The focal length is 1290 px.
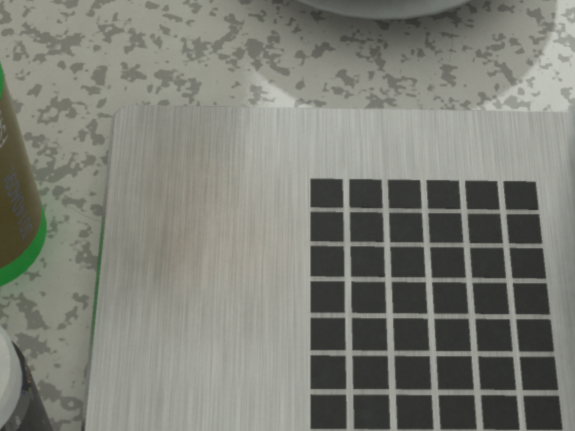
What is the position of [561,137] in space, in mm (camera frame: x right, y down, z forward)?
(138, -39, 644)

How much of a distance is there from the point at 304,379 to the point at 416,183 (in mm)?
118

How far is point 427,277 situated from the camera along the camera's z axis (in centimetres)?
60.2

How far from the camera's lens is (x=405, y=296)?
595 mm

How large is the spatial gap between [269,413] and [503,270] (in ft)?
0.429

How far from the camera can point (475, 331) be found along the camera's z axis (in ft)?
1.927

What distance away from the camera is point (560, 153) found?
639 mm

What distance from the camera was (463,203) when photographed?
0.623 metres

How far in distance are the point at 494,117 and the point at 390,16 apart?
0.077 m

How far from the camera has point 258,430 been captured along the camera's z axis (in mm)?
562

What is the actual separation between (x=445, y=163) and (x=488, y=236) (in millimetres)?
46

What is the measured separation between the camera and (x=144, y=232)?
614 millimetres

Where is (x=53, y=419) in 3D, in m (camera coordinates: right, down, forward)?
(-0.104, 0.091, 0.577)

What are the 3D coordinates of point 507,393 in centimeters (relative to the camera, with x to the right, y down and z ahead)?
(9.8, 8.0, 57.1)

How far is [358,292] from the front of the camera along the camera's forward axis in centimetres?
59.6

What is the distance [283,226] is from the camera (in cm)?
61.6
